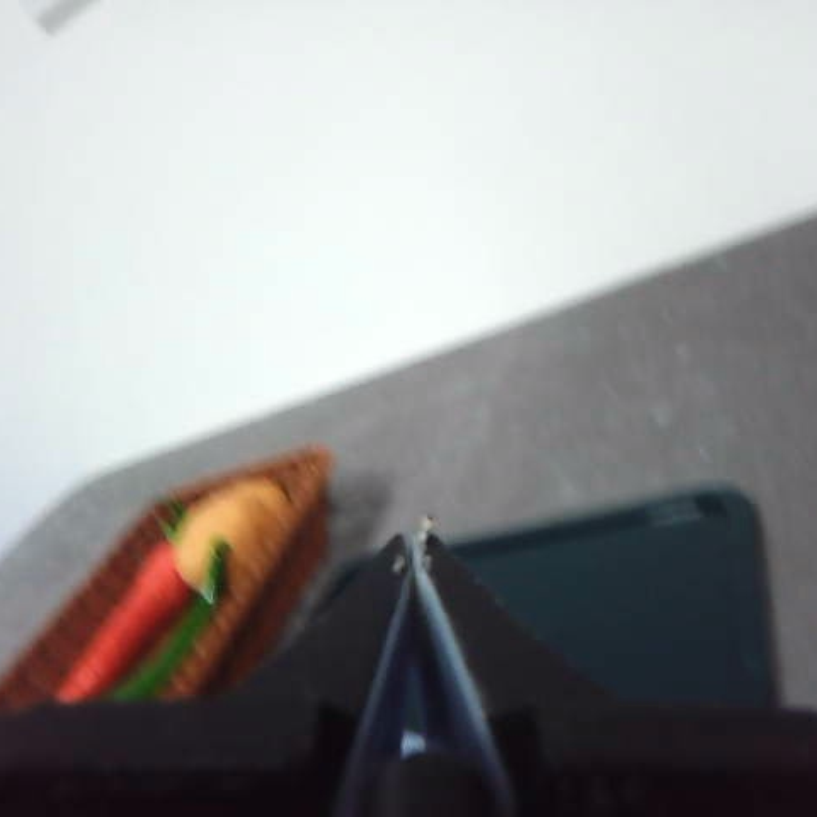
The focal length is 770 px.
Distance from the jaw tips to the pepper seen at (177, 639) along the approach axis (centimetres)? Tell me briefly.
Looks like 30.1cm.

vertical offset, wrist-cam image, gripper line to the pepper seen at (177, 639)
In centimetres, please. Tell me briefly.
Move 25.3cm down.

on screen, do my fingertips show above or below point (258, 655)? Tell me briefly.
In the photo, the fingertips are above point (258, 655).

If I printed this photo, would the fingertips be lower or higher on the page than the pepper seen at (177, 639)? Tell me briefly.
The fingertips are higher in the photo.

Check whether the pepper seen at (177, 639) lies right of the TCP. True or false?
false

